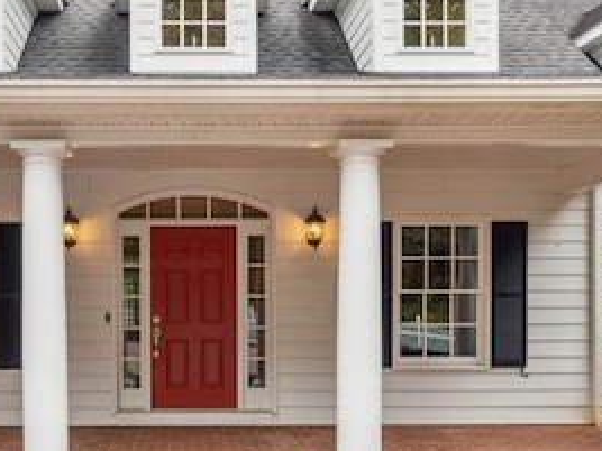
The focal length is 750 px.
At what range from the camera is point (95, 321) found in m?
7.27

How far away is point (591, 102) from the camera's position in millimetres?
5261

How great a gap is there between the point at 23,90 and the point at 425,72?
9.73ft

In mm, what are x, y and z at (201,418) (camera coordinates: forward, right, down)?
(7346, -999, 1891)

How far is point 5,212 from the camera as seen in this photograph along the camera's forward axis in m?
7.11

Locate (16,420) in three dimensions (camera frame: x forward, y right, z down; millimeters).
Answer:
(7098, -2795, 1926)

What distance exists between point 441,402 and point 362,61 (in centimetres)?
370

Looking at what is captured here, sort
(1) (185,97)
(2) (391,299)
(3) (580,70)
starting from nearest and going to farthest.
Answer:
(1) (185,97)
(3) (580,70)
(2) (391,299)

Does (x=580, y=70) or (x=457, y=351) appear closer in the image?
(x=580, y=70)

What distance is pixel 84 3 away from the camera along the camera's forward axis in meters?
6.76

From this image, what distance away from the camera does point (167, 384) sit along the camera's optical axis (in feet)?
24.2

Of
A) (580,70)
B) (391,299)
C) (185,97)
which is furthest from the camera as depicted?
(391,299)

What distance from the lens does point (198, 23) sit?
5.61 m

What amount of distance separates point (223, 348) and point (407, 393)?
1.92 m

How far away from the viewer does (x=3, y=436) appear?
669cm

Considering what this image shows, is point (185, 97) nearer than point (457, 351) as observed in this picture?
Yes

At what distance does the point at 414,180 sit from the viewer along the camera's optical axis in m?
7.85

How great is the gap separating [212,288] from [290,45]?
2.57 m

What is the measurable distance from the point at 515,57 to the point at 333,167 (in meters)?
1.88

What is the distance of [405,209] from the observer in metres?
7.87

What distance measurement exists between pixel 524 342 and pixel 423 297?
1.07 m

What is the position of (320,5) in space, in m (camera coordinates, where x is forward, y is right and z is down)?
(6.86, 0.15, -2.00)

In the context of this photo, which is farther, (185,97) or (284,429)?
(284,429)
